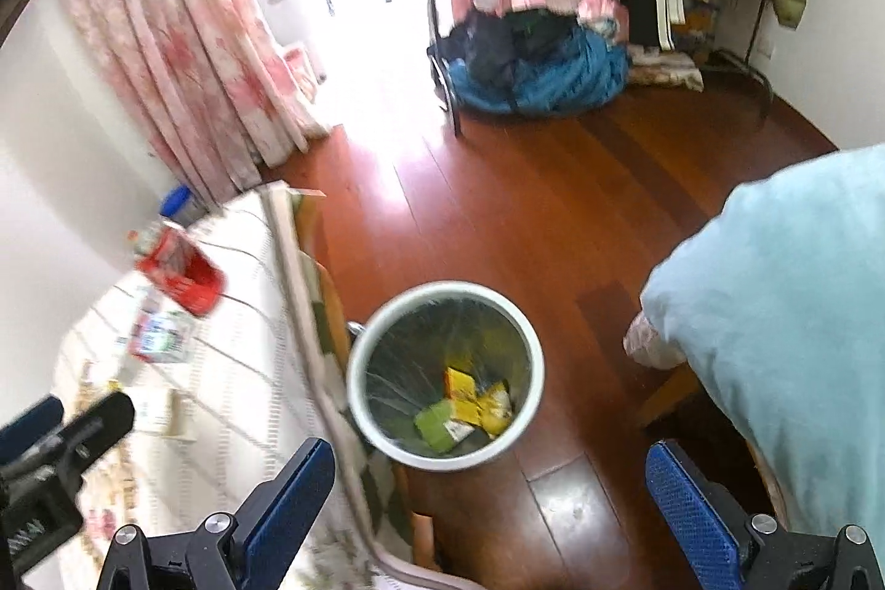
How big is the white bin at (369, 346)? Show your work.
Real size ≈ 23.9 cm
Edges: (347, 376), (545, 376)
Apparent size = 545 - 347 = 198 px
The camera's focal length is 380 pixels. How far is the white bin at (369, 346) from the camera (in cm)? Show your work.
Depth = focal length × real size / apparent size = 380 × 23.9 / 198 = 45.9 cm
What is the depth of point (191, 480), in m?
0.250
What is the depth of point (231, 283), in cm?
33.6
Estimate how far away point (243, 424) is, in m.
0.273
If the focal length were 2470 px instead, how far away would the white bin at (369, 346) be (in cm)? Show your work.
Depth = focal length × real size / apparent size = 2470 × 23.9 / 198 = 298.1 cm
